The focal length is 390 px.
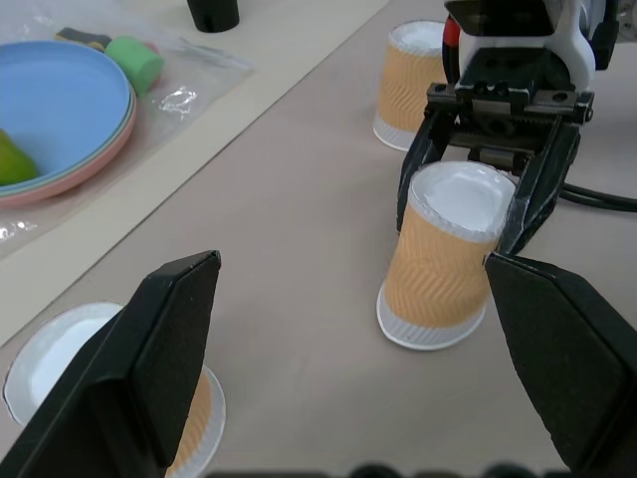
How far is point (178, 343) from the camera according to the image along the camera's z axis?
0.073m

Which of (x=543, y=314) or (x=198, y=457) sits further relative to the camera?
(x=198, y=457)

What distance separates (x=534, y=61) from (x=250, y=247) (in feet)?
0.680

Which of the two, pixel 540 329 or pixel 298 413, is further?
pixel 298 413

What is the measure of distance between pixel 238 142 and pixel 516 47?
24.8 cm

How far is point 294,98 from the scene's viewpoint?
1.342 feet

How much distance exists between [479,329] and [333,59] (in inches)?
13.85

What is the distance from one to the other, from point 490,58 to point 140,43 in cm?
37.3

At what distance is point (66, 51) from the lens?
39.8 centimetres

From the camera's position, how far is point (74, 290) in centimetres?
28.1

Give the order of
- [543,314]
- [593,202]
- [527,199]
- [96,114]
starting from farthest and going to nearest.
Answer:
1. [96,114]
2. [593,202]
3. [527,199]
4. [543,314]

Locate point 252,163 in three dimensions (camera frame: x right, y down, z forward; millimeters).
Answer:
(-59, -68, 350)

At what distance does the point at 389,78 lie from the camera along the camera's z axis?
317mm

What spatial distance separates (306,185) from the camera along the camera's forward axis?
1.071ft

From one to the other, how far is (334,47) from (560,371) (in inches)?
18.72

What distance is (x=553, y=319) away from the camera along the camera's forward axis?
0.245 feet

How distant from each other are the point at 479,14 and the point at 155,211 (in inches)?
10.45

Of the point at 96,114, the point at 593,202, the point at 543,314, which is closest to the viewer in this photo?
the point at 543,314

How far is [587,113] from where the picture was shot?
0.177m

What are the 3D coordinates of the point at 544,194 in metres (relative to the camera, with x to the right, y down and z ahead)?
(0.100, -0.020, 0.171)

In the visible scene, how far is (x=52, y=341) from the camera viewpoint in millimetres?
161

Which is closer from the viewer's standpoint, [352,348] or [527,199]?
[527,199]

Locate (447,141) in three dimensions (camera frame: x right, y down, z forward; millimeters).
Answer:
(75, -57, 227)
